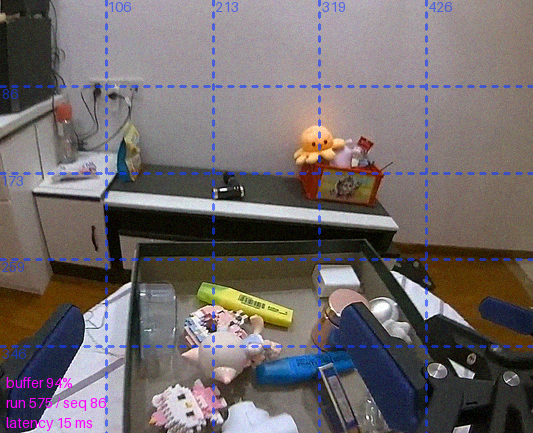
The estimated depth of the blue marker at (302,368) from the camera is two hundred fifty millimetres.
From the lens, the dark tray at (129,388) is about one hundred seventy-five millimetres away.
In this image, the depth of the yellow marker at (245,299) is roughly three hundred seven millimetres.
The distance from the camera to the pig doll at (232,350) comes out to two hundred nineteen millimetres.
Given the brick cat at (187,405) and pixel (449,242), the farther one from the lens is pixel (449,242).
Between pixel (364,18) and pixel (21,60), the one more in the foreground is pixel (21,60).
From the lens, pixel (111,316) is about two hundred seventy-two millimetres away.
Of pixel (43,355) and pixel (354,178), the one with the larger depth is pixel (354,178).
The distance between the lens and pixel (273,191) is one thousand two hundred sixty-five millimetres.
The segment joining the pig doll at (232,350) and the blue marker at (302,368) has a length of seventy-four millimetres.
